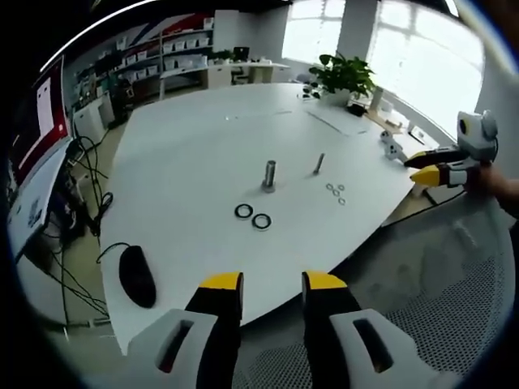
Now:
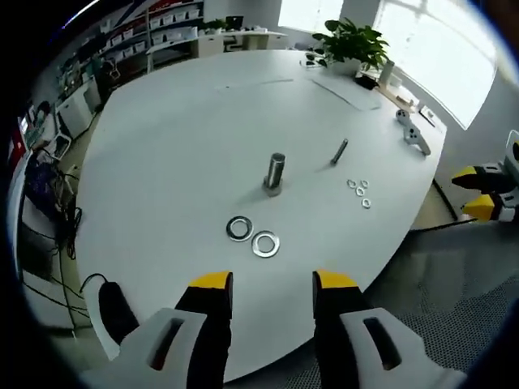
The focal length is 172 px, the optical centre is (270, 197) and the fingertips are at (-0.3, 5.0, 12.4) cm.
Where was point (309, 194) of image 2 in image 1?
[296, 193]
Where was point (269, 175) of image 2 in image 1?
[266, 177]
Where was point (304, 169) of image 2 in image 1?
[293, 177]
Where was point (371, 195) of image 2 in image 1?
[346, 195]
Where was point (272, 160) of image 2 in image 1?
[267, 165]
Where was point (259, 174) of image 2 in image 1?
[259, 179]
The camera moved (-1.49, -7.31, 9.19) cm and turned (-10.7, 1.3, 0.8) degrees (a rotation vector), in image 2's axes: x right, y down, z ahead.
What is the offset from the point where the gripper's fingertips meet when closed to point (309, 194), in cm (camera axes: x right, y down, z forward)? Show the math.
In image 1: (296, 193)
Lens distortion: small
Without the rotation = (296, 193) rotated by (10.7, -1.3, -0.8) degrees = (292, 160)
Disparity in y = 160 - 194 = -34 px
Pixels from centre = 160 - 197 = -37 px
Depth = (focal length * move down - pixels from centre * move ahead) / disparity = (172 * (-7.31) - (-37) * 9.19) / (-34) = (-1257.32 - (-340.03)) / (-34) = -917.29 / (-34) = 27.0 cm
Right of the camera ≈ 6.3 cm
Down from the camera ≈ -0.5 cm
From the fingertips = (right, down, depth) - fingertips = (6.3, -0.5, 27.0) - (-0.3, 5.0, 12.4) = (6.6, -5.5, 14.6) cm
Is that point where the fingertips would close? no
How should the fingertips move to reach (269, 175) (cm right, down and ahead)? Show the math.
In image 1: (266, 177)
Lens distortion: small
Without the rotation = (266, 177) rotated by (10.7, -1.3, -0.8) degrees = (261, 143)
Disparity in y = 143 - 175 = -32 px
Pixels from centre = 143 - 197 = -54 px
Depth = (focal length * move down - pixels from centre * move ahead) / disparity = (172 * (-7.31) - (-54) * 9.19) / (-32) = (-1257.32 - (-496.26)) / (-32) = -761.06 / (-32) = 23.8 cm
Right of the camera = (x - centre x) * depth / focal length = (269 - 270) * 23.8 / 172 = -0.1 cm
Down from the camera = (y - centre y) * depth / focal length = (175 - 197) * 23.8 / 172 = -3.0 cm
From the fingertips = (right, down, depth) - fingertips = (-0.1, -3.0, 23.8) - (-0.3, 5.0, 12.4) = (0.2, -8.0, 11.4) cm
Is that point where the fingertips would close? no
